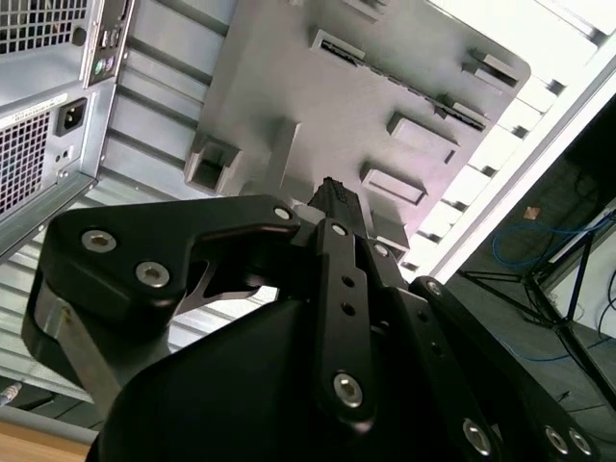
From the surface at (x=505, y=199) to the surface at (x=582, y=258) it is 1028 millimetres.
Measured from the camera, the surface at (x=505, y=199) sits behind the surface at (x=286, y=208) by 218 millimetres.
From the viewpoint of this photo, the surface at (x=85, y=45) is 231 millimetres away.
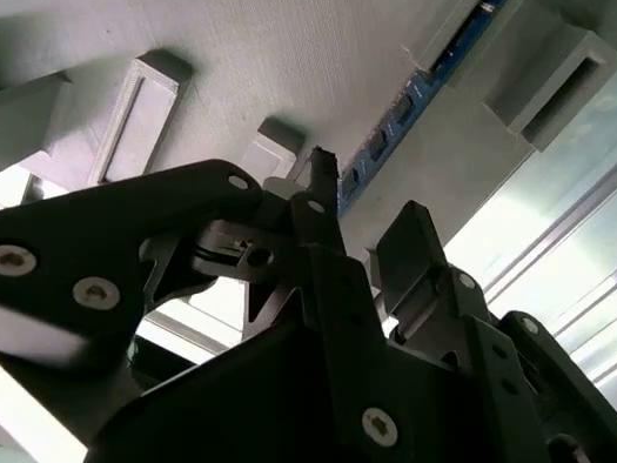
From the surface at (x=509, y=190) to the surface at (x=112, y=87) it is 159 millimetres.
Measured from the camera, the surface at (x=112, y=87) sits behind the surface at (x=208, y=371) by 105 millimetres.
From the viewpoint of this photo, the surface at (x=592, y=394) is 100 millimetres away.
